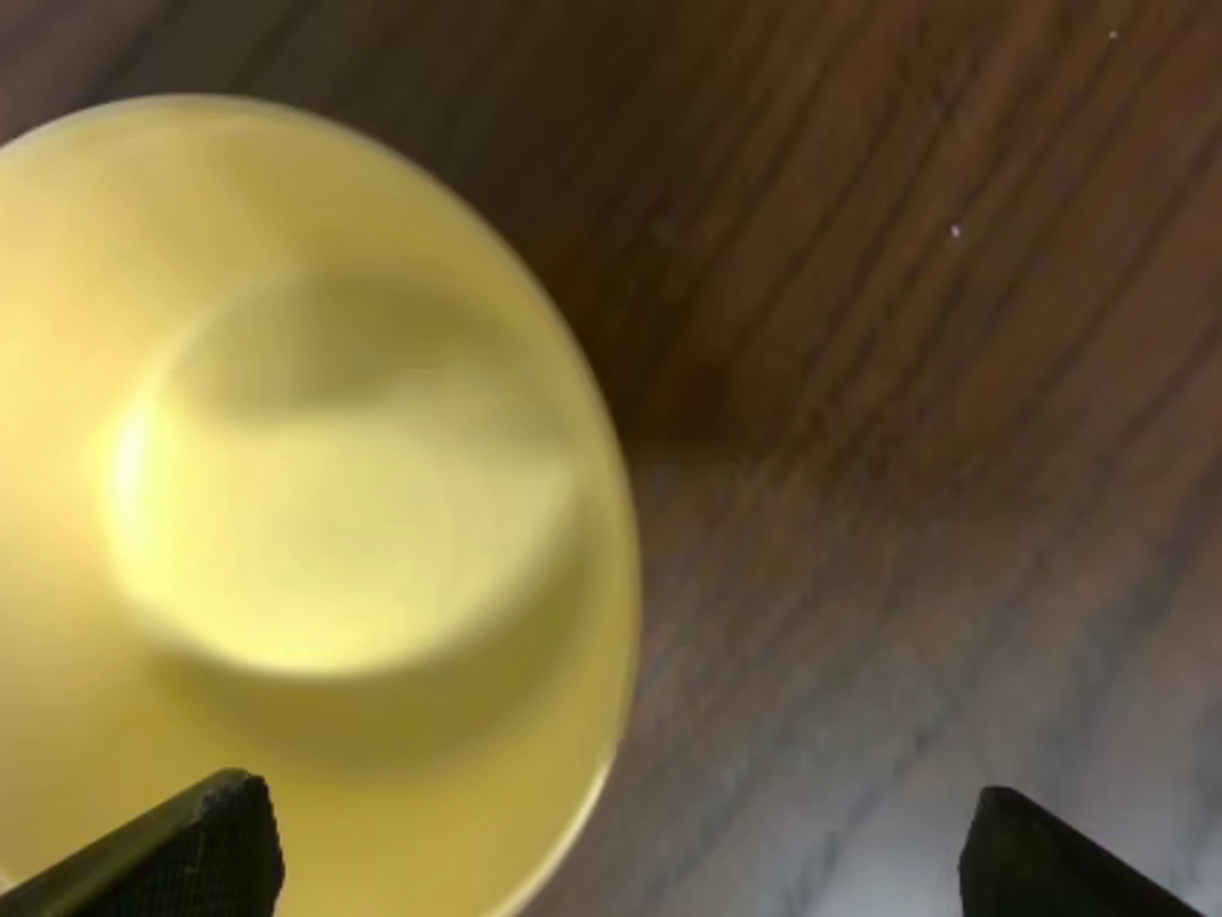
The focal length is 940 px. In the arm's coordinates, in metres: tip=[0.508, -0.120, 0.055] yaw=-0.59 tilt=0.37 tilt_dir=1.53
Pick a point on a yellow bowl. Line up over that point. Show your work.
Yellow bowl: pixel (229, 520)
Spot straight below the gripper: (685, 682)
Offset right in the image ≈ -0.083 m
Offset up in the image ≈ 0.025 m
Image right, in the arm's axes = (cos(yaw), sin(yaw)) = (cos(-0.59), sin(-0.59)) = (0.831, -0.556)
Image up, in the arm's axes = (-sin(yaw), cos(yaw)) = (0.556, 0.831)
Move = offset right · image right + offset up · image up = -0.083 · (0.831, -0.556) + 0.025 · (0.556, 0.831) = (-0.055, 0.067) m
New position = tip + move = (0.508, -0.120) + (-0.055, 0.067) = (0.453, -0.053) m
Distance to move = √((-0.055)² + 0.067²) = 0.087 m
Lined up before moving (within 0.02 m)? 0.087 ≥ 0.02, so no
